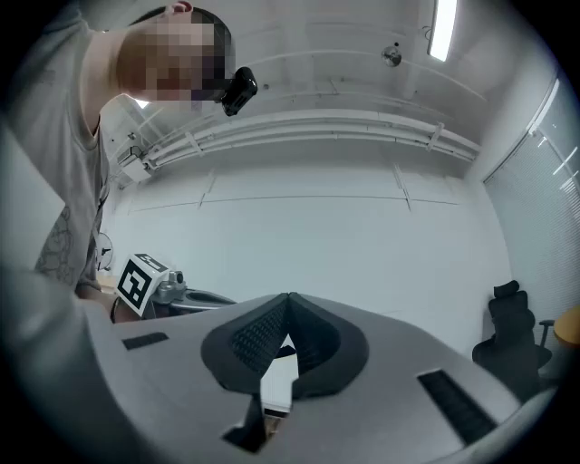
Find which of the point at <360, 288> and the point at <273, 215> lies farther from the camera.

point at <273, 215>

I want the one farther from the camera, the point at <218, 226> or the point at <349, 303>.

point at <218, 226>

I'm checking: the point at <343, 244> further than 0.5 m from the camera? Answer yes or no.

yes

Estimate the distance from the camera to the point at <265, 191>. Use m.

1.40

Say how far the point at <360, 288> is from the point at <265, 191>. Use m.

1.25

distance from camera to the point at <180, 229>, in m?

1.40

